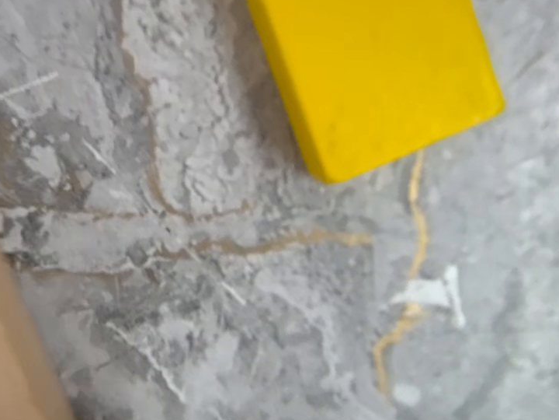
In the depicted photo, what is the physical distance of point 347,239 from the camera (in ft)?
0.362

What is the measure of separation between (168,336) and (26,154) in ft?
0.153

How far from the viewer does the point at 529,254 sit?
0.378 ft

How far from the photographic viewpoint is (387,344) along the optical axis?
0.115 meters

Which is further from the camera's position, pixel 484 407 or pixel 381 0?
pixel 484 407

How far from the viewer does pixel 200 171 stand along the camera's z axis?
0.342 ft

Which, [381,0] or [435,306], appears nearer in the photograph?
[381,0]

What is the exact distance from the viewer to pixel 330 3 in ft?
0.290

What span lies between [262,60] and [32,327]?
7.0 cm

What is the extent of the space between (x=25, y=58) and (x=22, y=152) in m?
0.018

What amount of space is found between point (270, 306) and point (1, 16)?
3.07 inches

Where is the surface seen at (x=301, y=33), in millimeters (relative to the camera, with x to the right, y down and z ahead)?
(3, -27, 88)

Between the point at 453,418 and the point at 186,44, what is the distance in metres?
0.087

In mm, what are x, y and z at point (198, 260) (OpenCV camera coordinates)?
(-17, 10, 107)

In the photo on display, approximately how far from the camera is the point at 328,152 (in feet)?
0.301

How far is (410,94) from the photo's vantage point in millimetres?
92

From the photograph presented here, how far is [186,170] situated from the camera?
10.4 cm

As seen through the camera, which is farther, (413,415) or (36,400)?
(413,415)

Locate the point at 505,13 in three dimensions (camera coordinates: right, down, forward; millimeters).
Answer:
(38, -33, 108)

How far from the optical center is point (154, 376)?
0.109m

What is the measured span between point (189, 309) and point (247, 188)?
26 millimetres
